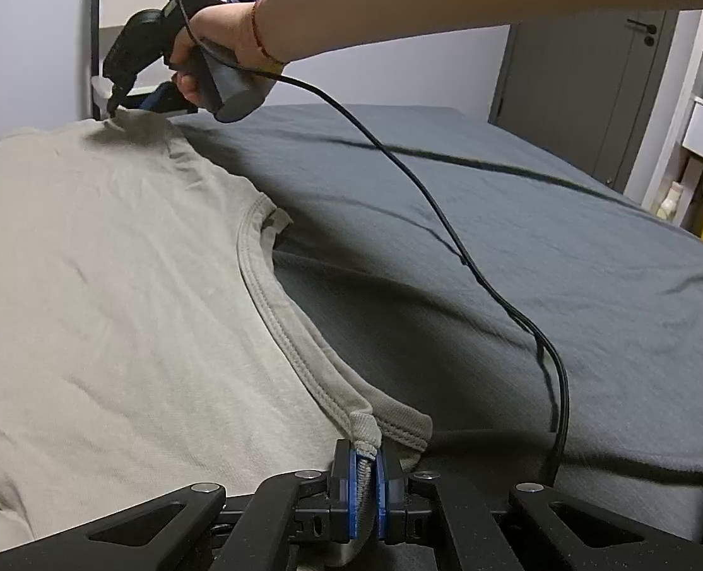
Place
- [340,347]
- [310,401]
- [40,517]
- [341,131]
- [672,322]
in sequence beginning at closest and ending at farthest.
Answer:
1. [40,517]
2. [310,401]
3. [340,347]
4. [672,322]
5. [341,131]

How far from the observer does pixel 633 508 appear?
182 mm

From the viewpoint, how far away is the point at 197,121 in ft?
1.824

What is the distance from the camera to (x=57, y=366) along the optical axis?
7.71 inches

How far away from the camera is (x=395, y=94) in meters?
2.070

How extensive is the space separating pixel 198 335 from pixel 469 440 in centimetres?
13.8

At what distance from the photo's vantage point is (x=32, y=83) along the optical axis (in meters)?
1.183

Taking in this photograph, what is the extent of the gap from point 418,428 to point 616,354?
178mm

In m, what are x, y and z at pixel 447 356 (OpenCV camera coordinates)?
(0.052, 0.039, 0.258)

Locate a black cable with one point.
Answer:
[430, 199]

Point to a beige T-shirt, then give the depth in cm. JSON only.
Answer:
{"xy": [113, 295], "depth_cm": 24.2}

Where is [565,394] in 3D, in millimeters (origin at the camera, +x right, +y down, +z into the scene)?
(118, 58, 240)

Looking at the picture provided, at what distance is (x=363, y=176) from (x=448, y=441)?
0.325 meters

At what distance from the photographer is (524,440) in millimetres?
212

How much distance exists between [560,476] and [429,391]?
7.8 cm

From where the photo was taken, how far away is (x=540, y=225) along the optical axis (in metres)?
0.451

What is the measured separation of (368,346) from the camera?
256mm

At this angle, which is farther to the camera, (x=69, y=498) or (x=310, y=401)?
(x=310, y=401)

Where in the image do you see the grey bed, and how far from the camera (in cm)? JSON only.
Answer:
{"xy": [524, 258], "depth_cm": 38.1}

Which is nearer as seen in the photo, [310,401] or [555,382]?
[310,401]
